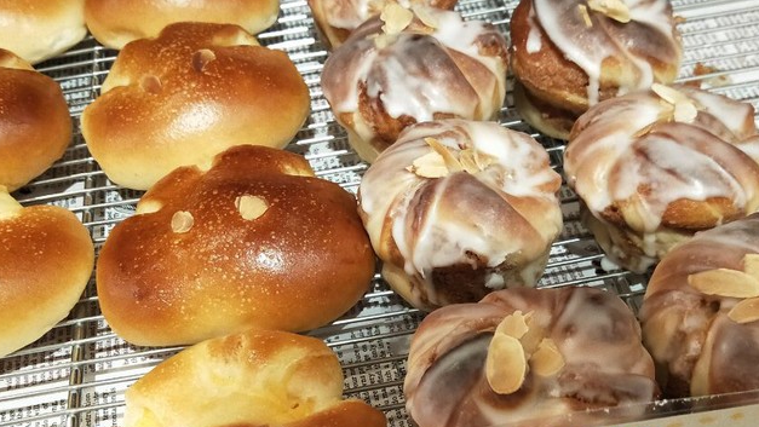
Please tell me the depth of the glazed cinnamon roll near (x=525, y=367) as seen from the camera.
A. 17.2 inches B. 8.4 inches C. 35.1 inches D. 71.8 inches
A

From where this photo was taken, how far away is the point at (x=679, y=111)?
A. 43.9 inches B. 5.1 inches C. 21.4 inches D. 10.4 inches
C

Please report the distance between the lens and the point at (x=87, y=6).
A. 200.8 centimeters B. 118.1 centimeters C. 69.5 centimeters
C

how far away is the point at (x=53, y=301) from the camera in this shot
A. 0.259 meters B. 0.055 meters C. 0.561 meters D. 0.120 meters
C

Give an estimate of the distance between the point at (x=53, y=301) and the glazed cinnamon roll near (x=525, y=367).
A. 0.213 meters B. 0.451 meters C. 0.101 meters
A

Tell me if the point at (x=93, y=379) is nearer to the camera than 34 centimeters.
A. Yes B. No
B

